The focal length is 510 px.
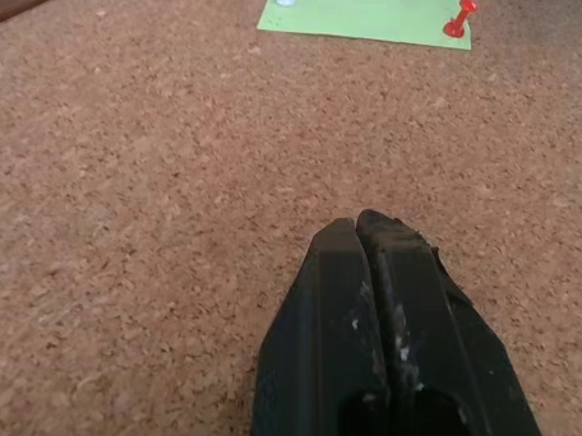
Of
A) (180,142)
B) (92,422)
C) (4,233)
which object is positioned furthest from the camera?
(180,142)

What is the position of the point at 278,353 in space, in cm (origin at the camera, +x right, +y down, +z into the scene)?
(-0.2, 1.9, 7.1)

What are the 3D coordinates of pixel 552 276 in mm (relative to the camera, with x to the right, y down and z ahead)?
(58, 13, 108)

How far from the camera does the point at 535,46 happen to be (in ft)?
0.56

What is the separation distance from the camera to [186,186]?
122 mm

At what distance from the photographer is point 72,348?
9.5 cm

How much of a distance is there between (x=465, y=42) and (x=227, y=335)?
0.436 ft

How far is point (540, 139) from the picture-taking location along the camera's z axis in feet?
0.45

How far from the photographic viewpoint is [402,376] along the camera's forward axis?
0.06 meters

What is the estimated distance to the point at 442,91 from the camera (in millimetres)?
151

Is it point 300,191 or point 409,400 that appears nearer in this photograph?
point 409,400

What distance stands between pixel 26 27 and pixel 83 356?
12.5cm

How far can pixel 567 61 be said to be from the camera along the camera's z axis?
166 mm

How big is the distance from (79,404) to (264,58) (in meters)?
0.11

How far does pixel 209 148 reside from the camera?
0.13 meters

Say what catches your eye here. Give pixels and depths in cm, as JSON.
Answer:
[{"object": "red pushpin", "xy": [461, 15], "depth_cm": 16.9}]

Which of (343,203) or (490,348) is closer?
(490,348)
